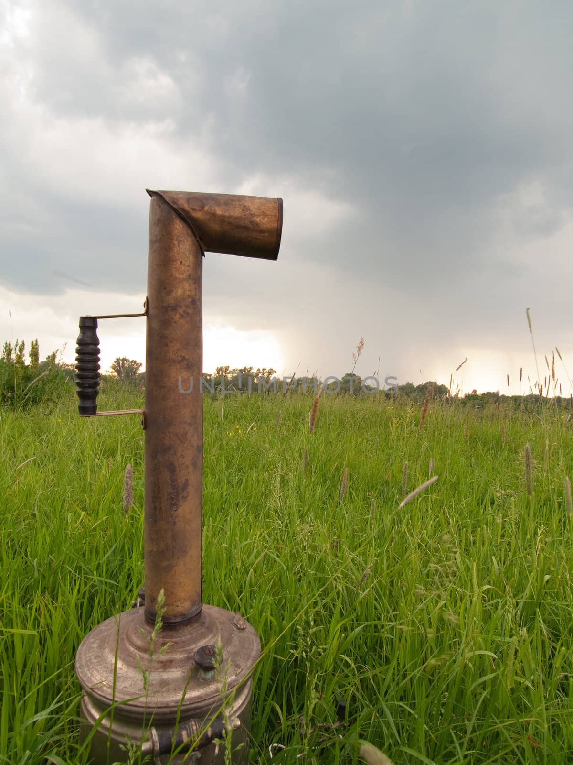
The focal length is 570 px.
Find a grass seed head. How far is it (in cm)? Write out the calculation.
Location: (128, 489)
Edge pixels: (126, 515), (128, 464)
Size in pixels = √((128 - 126)² + (515 - 464)²) = 51 px
True size ≈ 7.6 cm
Depth = focal length · true size / size in pixels = 570 · 7.6 / 51 = 84.9 cm
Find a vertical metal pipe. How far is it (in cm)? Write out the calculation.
Location: (172, 416)
Edge pixels: (172, 208), (175, 621)
Size in pixels = √((175 - 172)² + (621 - 208)²) = 413 px
True size ≈ 43.4 cm
Depth = focal length · true size / size in pixels = 570 · 43.4 / 413 = 59.9 cm
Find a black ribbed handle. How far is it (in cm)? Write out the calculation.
Location: (87, 366)
Edge pixels: (87, 416), (88, 316)
Size in pixels = √((88 - 87)² + (416 - 316)²) = 100 px
True size ≈ 10.6 cm
Depth = focal length · true size / size in pixels = 570 · 10.6 / 100 = 60.4 cm
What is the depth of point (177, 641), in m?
0.59
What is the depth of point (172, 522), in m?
0.60
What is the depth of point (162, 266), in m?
0.60
